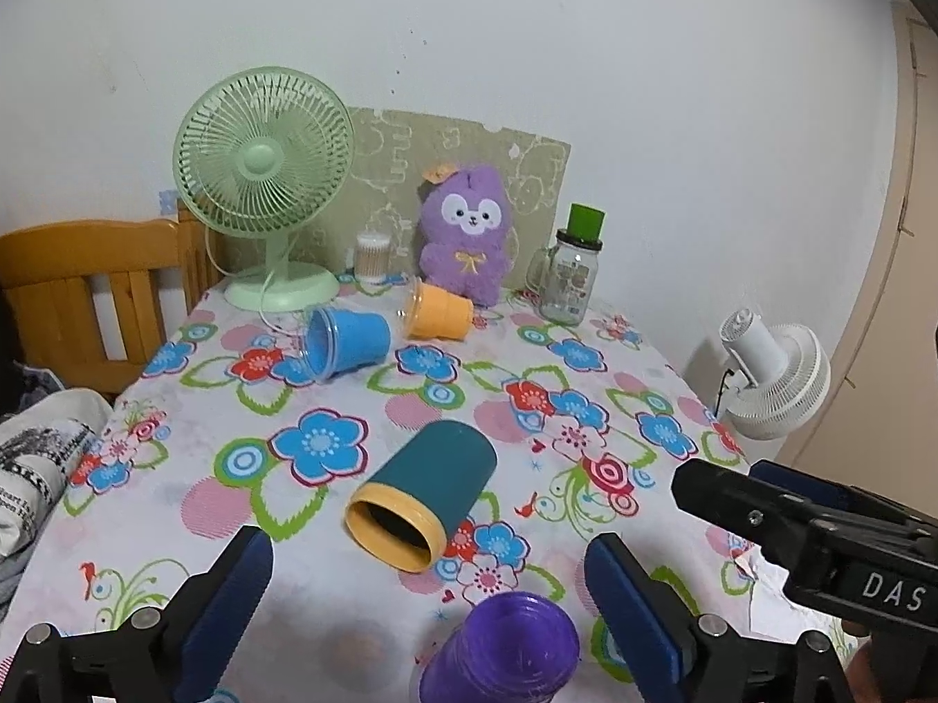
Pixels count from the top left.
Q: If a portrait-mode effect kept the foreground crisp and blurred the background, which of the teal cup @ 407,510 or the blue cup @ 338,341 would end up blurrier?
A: the blue cup
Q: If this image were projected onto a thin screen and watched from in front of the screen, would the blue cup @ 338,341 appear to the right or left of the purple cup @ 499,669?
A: left
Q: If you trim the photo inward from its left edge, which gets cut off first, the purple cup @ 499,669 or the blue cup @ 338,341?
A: the blue cup
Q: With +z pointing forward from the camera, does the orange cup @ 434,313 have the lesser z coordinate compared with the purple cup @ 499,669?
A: no
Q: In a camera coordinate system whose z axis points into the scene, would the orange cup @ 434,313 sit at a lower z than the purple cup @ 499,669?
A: no
